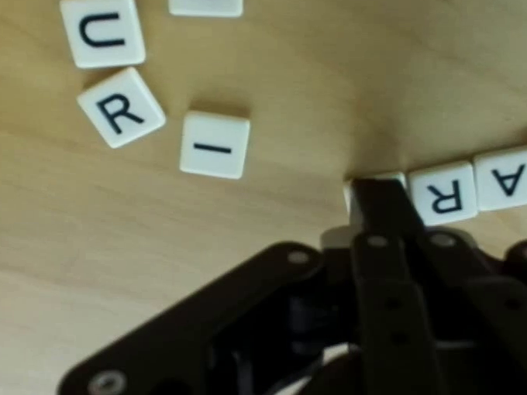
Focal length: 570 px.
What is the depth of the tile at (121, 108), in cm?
16.2
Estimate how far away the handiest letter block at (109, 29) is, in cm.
14.6
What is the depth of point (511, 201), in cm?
17.1
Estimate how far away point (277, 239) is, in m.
0.184
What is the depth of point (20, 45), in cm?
15.5
